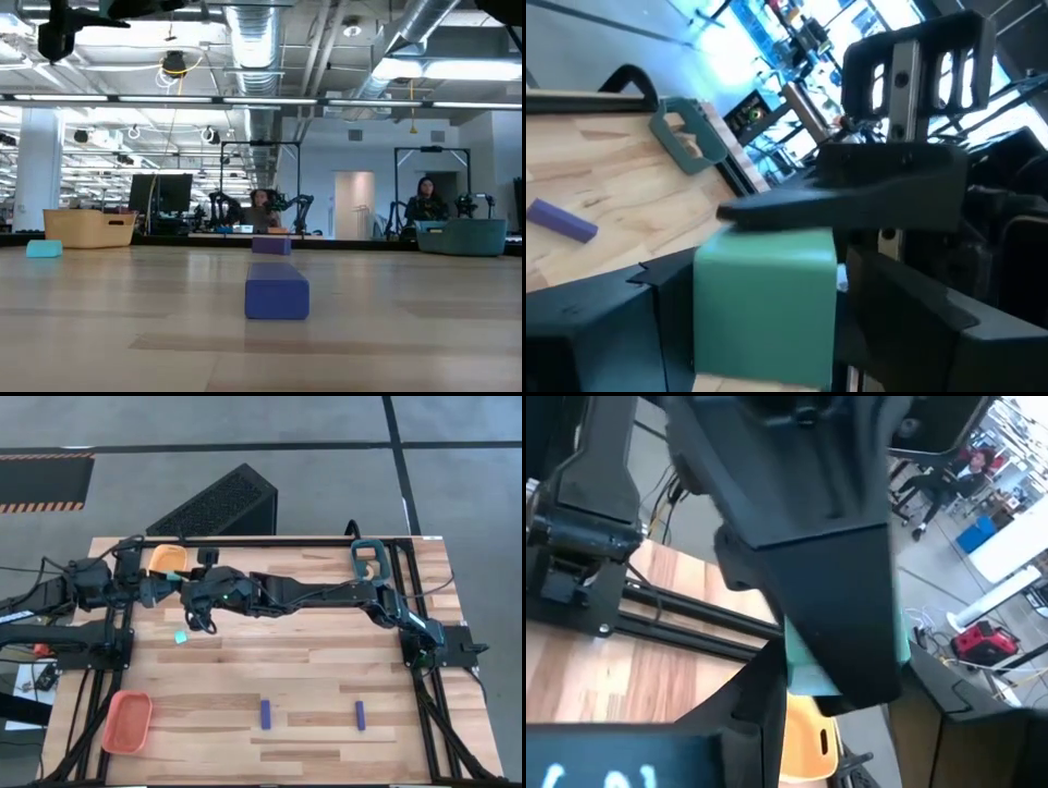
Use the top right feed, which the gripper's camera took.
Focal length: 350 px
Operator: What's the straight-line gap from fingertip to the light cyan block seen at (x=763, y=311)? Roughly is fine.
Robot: Measured at the fingertips, my distance to the light cyan block seen at (x=763, y=311) is 3 cm.
